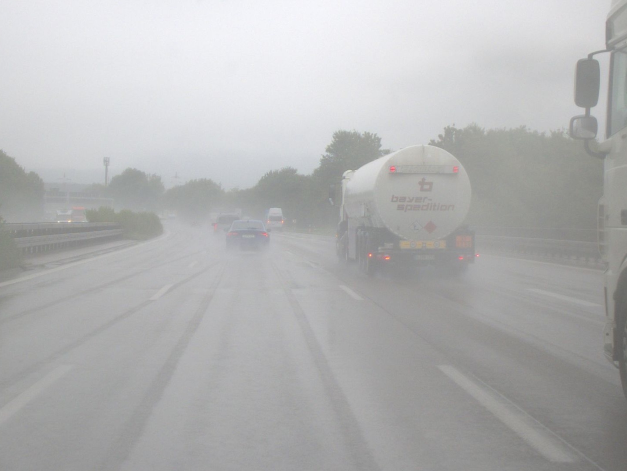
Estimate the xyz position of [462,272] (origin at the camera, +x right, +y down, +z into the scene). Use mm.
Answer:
(3549, 875, 35948)

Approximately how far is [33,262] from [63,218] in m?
1.29

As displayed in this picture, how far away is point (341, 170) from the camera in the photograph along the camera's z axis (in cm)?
3605

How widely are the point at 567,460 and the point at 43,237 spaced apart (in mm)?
27764

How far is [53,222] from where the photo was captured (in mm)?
36134

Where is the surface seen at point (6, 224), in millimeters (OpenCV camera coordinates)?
(-8223, -302, 40201)

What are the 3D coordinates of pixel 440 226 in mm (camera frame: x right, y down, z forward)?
(3016, -227, 36011)

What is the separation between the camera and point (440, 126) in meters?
36.0

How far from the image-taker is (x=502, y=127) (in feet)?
118

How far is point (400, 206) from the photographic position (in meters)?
36.0

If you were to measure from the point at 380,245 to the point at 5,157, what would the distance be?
924 centimetres

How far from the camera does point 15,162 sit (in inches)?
1420

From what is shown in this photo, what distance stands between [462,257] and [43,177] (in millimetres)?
10218

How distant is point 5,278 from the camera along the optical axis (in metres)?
36.0

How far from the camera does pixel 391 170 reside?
118 ft

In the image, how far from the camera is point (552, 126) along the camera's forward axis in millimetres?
35800

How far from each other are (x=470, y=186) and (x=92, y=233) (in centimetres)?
914
